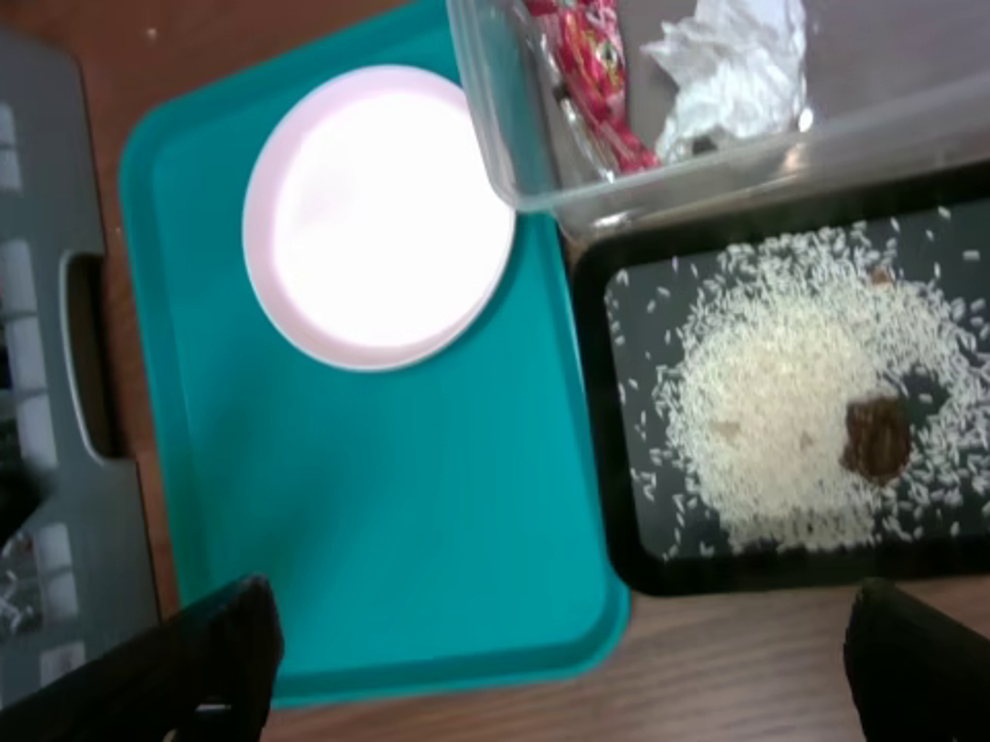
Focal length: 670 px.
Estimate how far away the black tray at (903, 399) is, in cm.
33.4
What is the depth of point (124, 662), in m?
0.067
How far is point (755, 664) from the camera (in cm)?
36.1
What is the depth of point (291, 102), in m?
0.450
